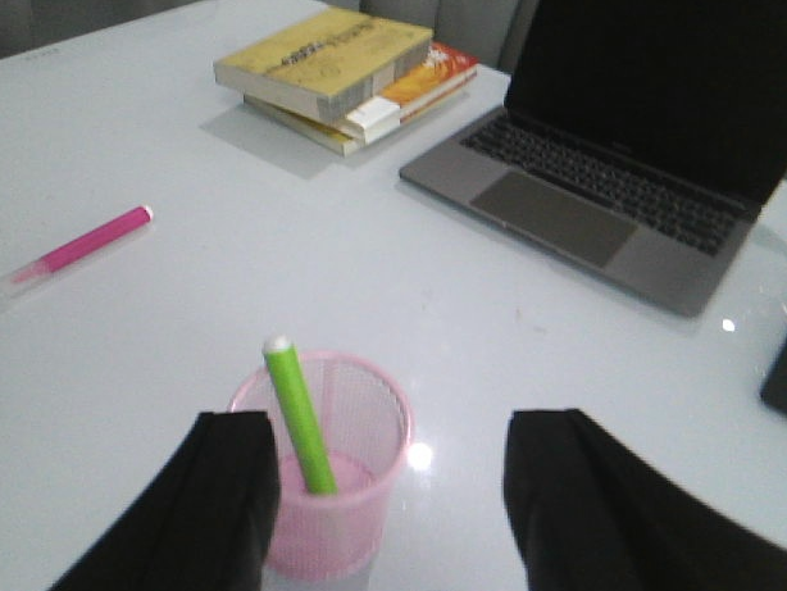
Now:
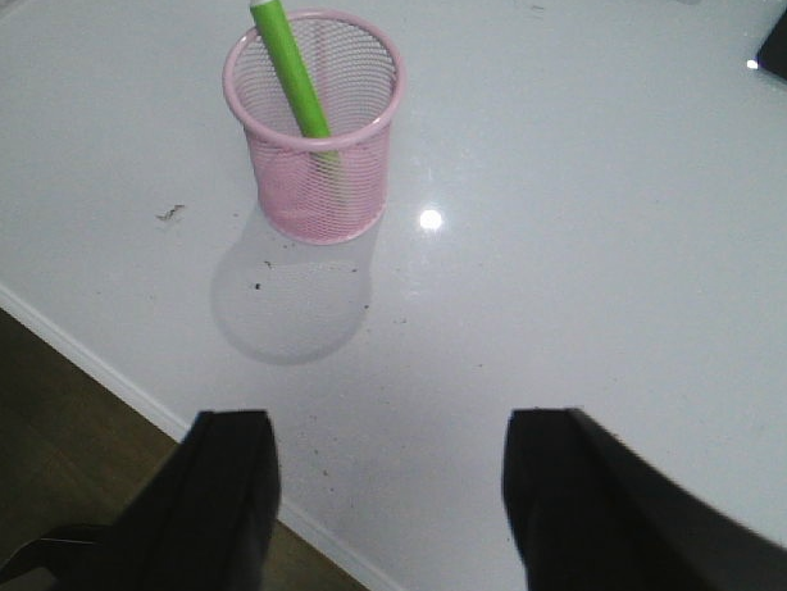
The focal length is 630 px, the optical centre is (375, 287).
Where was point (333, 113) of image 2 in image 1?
[335, 437]
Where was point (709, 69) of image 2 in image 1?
[712, 405]
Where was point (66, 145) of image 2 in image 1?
[50, 447]
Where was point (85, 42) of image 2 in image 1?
[95, 335]
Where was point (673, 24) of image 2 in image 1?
[671, 355]
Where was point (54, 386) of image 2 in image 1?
out of view
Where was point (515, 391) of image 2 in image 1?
out of view
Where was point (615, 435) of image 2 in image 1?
out of view
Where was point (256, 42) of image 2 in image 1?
[264, 383]
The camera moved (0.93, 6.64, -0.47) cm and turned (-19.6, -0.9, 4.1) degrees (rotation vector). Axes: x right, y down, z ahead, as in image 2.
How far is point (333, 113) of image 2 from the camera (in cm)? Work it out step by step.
In image 1: (335, 437)
Lens distortion: small
Without the rotation = (335, 437) rotated by (19.6, 0.9, -4.1) degrees = (349, 221)
Parallax in y = 221 - 113 = 108 px
Pixels from centre = 221 - 287 = -66 px
Depth = (focal length × move down - pixels from centre × move ahead) / parallax = (630 × 6.64 - (-66) × (-0.47)) / 108 = (4183.2 - 31.02) / 108 = 4152.18 / 108 = 38.4 cm
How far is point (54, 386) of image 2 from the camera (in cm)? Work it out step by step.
In image 1: out of view, so can't triangulate
Depth ≈ 106.1 cm
